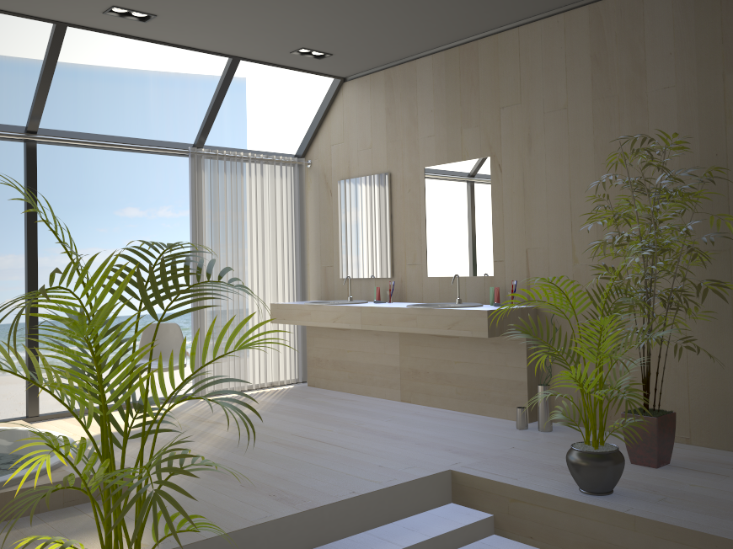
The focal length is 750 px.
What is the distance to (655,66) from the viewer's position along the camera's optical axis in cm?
445

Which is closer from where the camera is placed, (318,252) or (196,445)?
(196,445)

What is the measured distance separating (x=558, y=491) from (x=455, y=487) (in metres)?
0.58

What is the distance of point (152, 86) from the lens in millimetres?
16081

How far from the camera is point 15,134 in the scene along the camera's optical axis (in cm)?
518

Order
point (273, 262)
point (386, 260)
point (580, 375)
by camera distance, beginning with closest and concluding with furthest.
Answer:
point (580, 375) → point (386, 260) → point (273, 262)

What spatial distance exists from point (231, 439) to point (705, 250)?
9.97ft

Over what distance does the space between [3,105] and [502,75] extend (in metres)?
12.6

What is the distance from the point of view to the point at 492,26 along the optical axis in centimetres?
525

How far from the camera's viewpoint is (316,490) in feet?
11.8

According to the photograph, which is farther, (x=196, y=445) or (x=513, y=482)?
(x=196, y=445)

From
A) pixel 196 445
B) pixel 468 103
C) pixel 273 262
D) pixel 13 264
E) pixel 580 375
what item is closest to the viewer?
pixel 580 375

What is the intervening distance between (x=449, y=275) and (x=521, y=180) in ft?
3.12

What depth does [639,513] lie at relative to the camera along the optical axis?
3.20 meters

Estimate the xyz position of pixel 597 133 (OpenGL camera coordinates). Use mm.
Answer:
(1469, 898, -4749)

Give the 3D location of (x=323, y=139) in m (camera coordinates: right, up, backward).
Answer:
(-0.40, 1.24, -6.81)

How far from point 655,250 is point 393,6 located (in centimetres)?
227

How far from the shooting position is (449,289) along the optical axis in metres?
5.71

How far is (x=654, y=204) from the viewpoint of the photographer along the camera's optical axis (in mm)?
4016

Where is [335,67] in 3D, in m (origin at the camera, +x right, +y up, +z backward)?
(-0.26, 1.74, -6.20)

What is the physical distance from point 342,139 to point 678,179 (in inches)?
138

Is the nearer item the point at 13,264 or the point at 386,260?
the point at 386,260

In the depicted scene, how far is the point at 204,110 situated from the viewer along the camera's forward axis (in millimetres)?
16536
